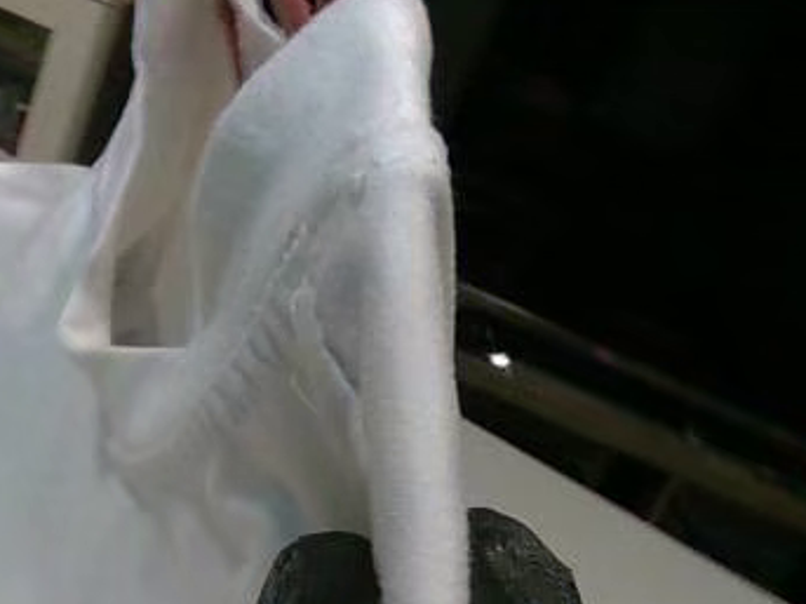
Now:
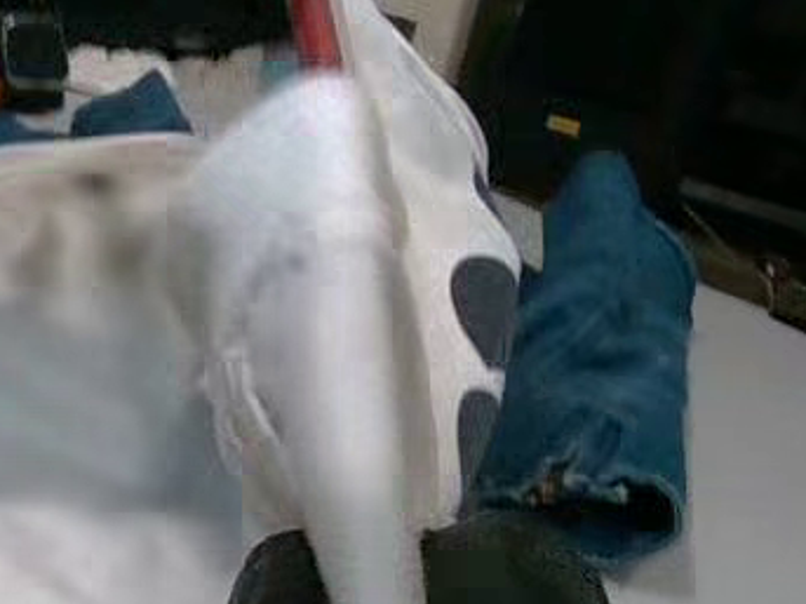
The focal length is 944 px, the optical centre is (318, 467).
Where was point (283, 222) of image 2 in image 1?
moved
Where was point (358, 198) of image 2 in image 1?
moved
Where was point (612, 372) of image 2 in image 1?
hidden
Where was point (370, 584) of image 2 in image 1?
moved
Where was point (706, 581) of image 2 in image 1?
out of view
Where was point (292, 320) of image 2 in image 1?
moved
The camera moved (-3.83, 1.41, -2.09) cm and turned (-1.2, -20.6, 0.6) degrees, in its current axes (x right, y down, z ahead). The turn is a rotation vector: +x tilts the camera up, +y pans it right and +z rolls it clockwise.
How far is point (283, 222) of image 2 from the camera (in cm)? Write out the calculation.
Same point in image 1: it moved, so can't triangulate
Estimated depth ≈ 9.4 cm
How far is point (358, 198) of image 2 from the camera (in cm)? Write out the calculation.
Same point in image 1: it moved, so can't triangulate
Estimated depth ≈ 8.9 cm
